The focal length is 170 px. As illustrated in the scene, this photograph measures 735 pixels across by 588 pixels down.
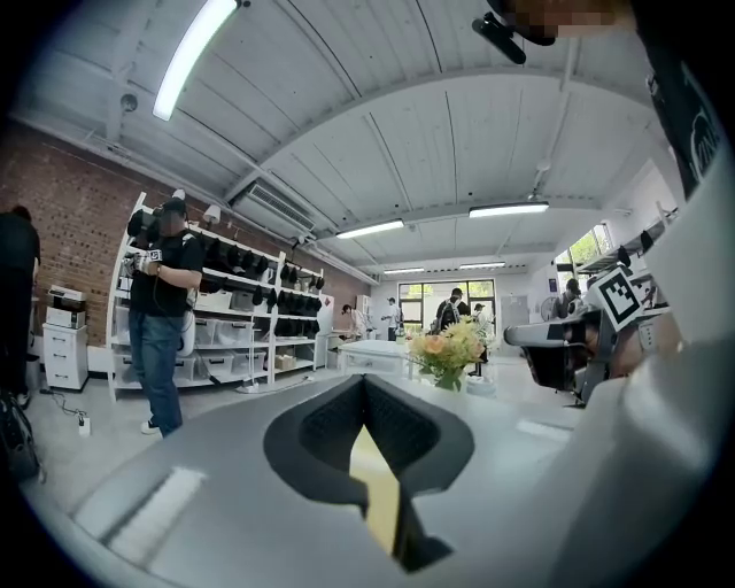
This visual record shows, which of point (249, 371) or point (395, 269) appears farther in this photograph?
point (395, 269)

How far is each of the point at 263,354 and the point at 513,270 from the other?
7.066 metres

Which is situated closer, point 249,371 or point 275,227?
point 249,371

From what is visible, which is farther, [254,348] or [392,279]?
[392,279]

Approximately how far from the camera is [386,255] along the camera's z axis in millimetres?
5033

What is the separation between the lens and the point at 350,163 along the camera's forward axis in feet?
6.297

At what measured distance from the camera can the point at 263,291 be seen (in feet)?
7.512

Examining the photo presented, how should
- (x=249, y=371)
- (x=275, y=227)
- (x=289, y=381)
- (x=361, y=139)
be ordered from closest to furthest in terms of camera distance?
(x=361, y=139) < (x=249, y=371) < (x=289, y=381) < (x=275, y=227)

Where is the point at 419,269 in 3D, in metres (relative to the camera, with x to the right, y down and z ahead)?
(1.740, -0.656, 5.128)

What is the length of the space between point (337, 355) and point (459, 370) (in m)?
3.538

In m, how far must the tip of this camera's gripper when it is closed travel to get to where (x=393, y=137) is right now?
2.262

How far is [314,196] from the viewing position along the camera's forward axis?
2567mm

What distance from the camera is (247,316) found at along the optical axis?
7.116ft

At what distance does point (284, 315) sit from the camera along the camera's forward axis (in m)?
2.592

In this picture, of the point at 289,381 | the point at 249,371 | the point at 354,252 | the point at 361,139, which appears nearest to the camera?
the point at 361,139

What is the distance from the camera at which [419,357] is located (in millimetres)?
315

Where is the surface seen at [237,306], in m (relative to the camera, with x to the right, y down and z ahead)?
(-1.588, 0.196, 1.900)

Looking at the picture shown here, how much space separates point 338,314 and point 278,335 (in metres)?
2.545

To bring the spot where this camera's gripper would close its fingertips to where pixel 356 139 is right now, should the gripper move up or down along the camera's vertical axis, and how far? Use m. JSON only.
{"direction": "up", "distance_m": 1.746}

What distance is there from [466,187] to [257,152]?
2.892m

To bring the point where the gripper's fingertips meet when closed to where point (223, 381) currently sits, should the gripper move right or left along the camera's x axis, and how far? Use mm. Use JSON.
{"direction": "left", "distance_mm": 1665}

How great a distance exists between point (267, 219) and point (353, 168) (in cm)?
170.2

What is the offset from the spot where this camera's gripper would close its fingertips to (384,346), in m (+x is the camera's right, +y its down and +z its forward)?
(0.209, 0.520, 1.609)

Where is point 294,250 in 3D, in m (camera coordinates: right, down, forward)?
(-1.493, -0.868, 3.580)

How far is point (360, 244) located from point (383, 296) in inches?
81.90

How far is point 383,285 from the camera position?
5749 millimetres

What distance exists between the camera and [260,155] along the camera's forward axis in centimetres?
165.9
